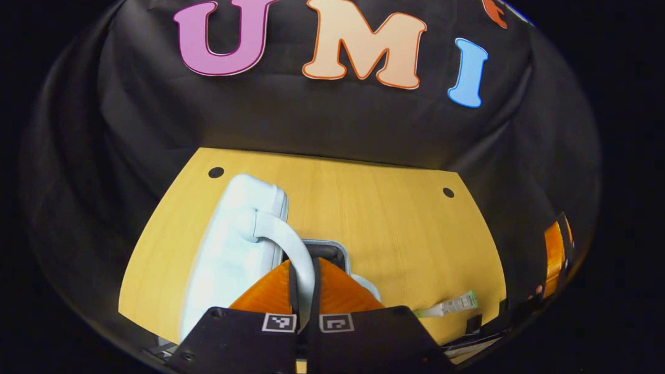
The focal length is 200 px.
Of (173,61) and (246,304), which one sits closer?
(246,304)

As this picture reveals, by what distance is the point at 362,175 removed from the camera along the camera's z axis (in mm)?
681

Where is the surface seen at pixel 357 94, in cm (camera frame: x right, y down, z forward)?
(8.0, -29.9, 51.0)

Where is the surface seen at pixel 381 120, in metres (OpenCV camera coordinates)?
(0.164, -0.240, 0.589)

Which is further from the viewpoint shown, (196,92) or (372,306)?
(196,92)

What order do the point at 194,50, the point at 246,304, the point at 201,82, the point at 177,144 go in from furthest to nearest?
the point at 177,144 > the point at 201,82 > the point at 194,50 > the point at 246,304

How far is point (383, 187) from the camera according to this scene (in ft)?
2.147

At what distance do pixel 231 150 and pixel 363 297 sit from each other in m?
0.724

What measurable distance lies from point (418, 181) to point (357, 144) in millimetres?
287

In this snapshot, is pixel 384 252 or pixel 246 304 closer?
pixel 246 304

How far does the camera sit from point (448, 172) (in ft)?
2.594

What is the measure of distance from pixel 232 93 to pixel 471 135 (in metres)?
0.900

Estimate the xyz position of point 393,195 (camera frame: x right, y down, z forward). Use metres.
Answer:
(0.202, 0.035, 0.636)

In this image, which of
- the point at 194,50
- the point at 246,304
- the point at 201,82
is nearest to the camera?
the point at 246,304

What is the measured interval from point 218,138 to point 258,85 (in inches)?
10.73

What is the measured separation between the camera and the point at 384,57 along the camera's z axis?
16.31 inches

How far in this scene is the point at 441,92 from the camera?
0.507 metres

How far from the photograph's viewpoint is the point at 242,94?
1.523ft

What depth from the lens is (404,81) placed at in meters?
0.479

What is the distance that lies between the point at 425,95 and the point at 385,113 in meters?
0.158

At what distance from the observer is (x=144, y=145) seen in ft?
1.696

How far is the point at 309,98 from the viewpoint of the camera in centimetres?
50.8

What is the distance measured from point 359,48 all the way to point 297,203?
1.711 feet
